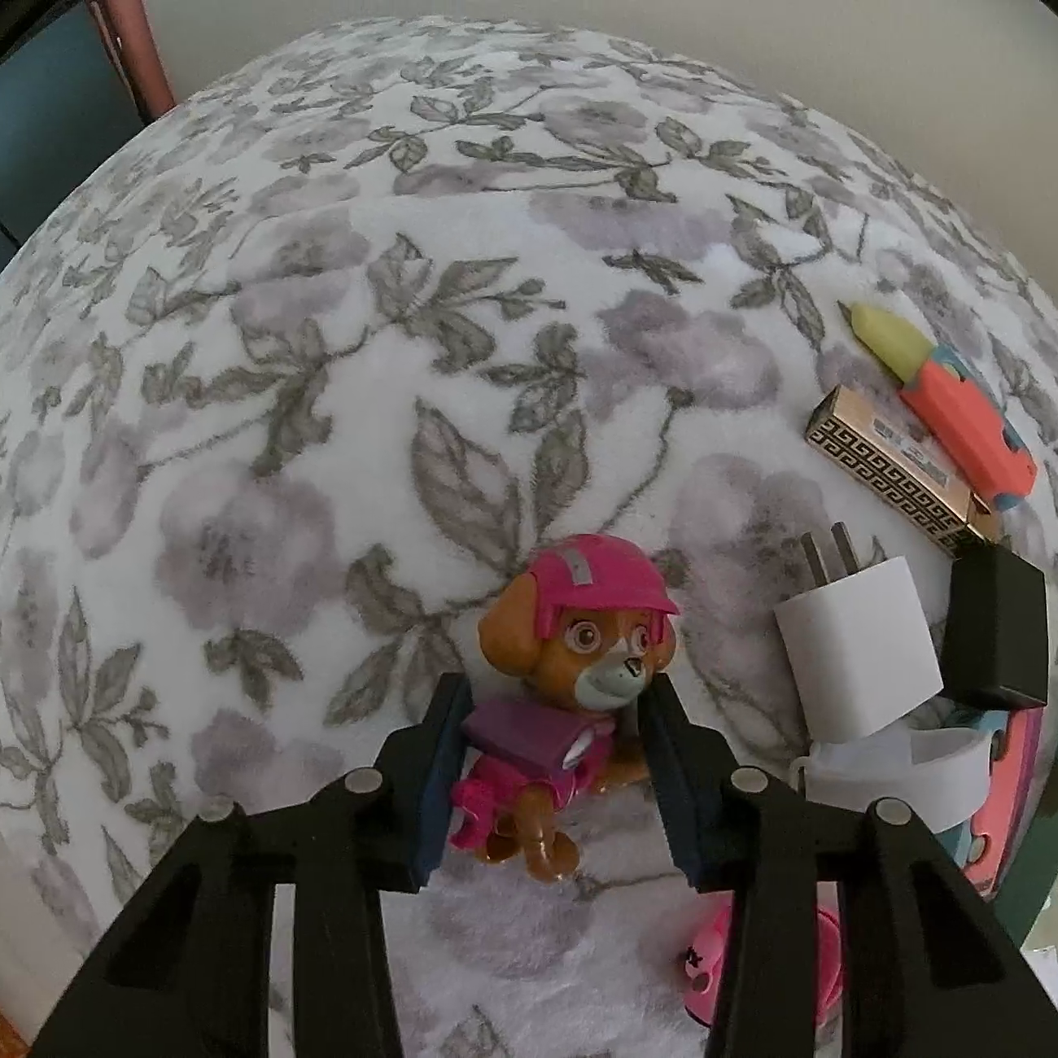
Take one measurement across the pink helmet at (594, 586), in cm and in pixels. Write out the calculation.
True size ≈ 2.7 cm
Edges: (537, 585), (665, 589)
Size in the image = sqrt((665 - 537)^2 + (589 - 585)^2) = 128 px
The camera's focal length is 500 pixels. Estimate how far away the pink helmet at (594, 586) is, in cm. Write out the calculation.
Depth = focal length * true size / size in the image = 500 * 2.7 / 128 = 10.5 cm
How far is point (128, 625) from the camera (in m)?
0.127
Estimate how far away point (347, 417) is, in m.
0.146
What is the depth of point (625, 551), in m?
0.107
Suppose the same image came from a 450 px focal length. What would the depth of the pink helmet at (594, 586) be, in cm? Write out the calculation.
Depth = focal length * true size / size in the image = 450 * 2.7 / 128 = 9.5 cm
